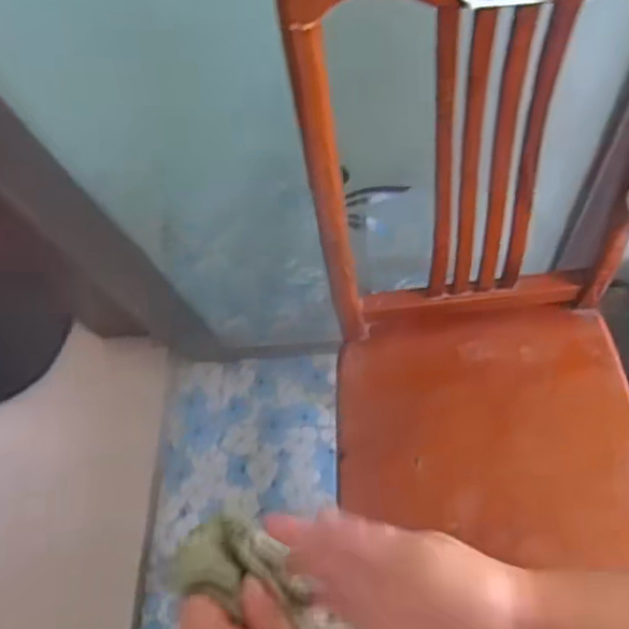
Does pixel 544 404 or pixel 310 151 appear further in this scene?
pixel 544 404

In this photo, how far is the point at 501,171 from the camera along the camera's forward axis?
27.16 inches

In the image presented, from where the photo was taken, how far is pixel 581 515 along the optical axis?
839 millimetres

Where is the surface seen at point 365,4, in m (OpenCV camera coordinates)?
(0.061, -0.353, 0.838)

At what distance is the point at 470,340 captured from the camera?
0.924 m

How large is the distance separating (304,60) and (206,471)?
96.7 cm

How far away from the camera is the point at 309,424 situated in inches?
53.86

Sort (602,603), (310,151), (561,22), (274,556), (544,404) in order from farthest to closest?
1. (544,404)
2. (310,151)
3. (561,22)
4. (274,556)
5. (602,603)

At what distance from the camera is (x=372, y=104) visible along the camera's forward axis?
91.2 cm

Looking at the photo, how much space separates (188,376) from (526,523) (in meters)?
0.753

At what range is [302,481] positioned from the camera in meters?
1.331

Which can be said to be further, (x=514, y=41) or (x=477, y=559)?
(x=514, y=41)

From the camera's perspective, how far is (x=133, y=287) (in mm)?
1351

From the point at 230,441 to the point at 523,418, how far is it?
0.659 meters

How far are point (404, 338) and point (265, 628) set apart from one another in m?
0.565

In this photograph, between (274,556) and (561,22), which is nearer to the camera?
(274,556)

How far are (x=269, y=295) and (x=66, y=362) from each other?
451 millimetres

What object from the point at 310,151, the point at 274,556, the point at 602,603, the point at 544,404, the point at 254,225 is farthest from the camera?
the point at 254,225

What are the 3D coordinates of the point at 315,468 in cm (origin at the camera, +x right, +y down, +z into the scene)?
(0.4, 29.0, 133.6)

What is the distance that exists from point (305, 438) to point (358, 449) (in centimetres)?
47.1

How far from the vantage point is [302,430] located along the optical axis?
1364 mm

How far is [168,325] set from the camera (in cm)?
138.9

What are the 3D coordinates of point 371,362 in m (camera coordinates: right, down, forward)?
(0.075, 0.064, 0.922)
